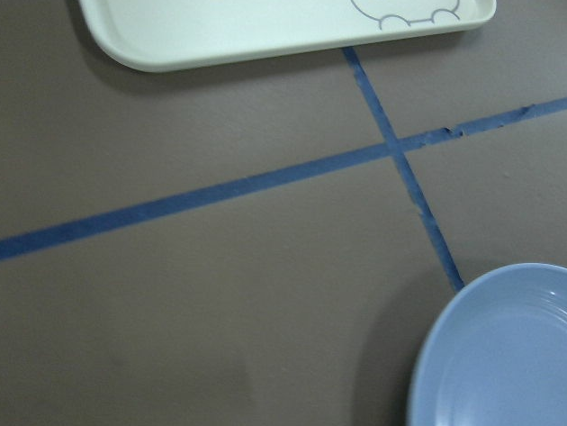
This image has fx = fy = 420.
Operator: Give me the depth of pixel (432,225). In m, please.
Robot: 0.267 metres or so.
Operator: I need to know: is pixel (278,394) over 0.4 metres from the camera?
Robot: No
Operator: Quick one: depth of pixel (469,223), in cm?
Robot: About 27.5 centimetres from the camera.
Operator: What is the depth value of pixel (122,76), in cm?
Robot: Close to 23.9 centimetres.
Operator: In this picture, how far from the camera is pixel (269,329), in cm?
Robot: It's roughly 21.9 centimetres from the lens.
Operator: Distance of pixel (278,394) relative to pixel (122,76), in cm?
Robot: About 19.3 centimetres apart.
